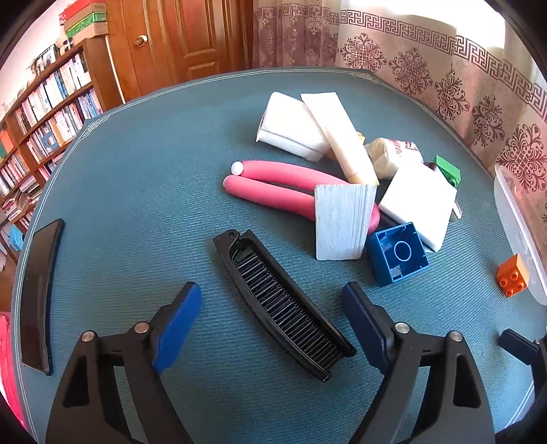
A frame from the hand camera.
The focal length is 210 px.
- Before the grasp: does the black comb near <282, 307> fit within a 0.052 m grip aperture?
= yes
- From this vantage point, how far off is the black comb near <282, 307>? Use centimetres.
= 11
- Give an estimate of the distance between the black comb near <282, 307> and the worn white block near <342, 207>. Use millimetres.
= 61
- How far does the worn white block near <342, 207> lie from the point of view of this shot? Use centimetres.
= 10
